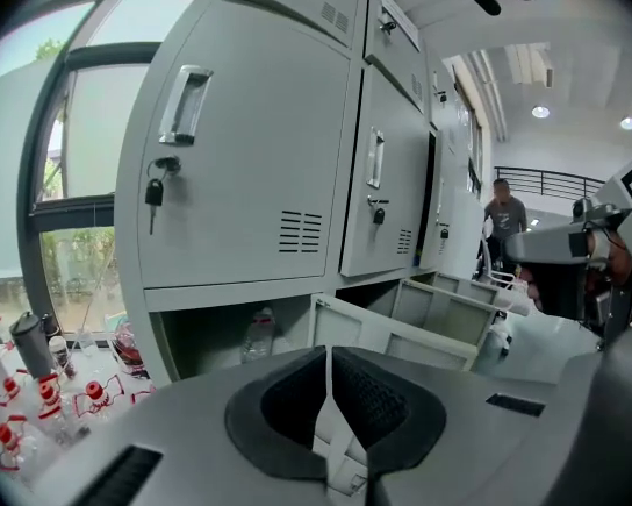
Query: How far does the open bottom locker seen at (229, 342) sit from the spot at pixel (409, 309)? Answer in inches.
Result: 20
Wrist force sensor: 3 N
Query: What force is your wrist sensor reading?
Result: My wrist force sensor reads 3 N.
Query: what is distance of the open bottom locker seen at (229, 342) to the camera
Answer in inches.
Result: 16
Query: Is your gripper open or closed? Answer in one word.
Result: Closed
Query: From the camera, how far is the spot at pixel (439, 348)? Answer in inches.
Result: 7
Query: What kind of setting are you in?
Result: Indoor room with metal lockers
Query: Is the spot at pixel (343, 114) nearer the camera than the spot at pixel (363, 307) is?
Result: yep
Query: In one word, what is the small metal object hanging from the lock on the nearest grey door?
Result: Key
